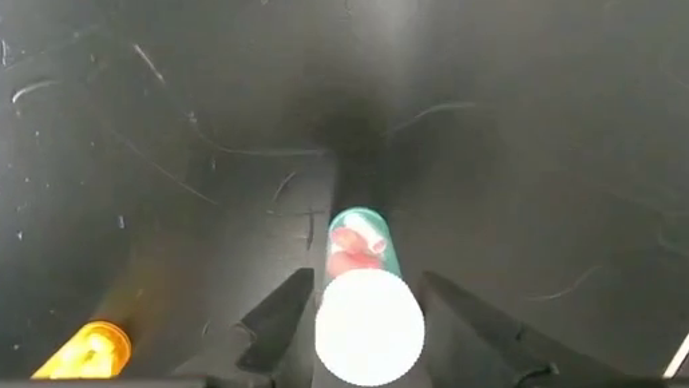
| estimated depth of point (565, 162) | 0.160 m |
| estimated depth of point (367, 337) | 0.110 m |
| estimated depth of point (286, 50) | 0.145 m |
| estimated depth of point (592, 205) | 0.165 m |
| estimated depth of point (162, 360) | 0.176 m |
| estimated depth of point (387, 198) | 0.161 m |
